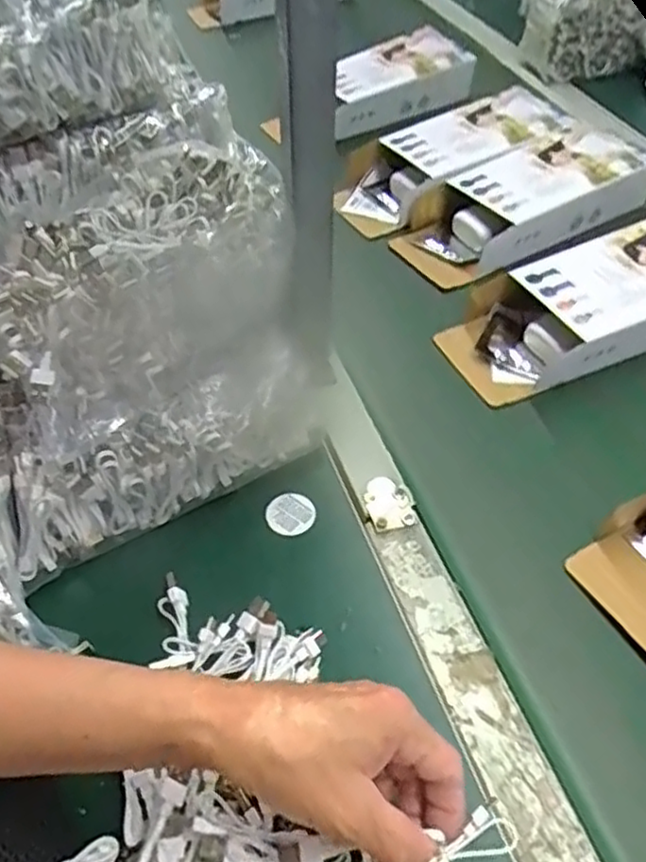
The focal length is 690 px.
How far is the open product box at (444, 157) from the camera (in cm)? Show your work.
Endpoints: (343, 210), (536, 96)
True size ≈ 24.4 cm
Apparent size = sqrt((536 - 343)^2 + (210 - 96)^2) = 224 px
Distance from the camera = focal length * true size / apparent size = 690 * 24.4 / 224 = 75.2 cm
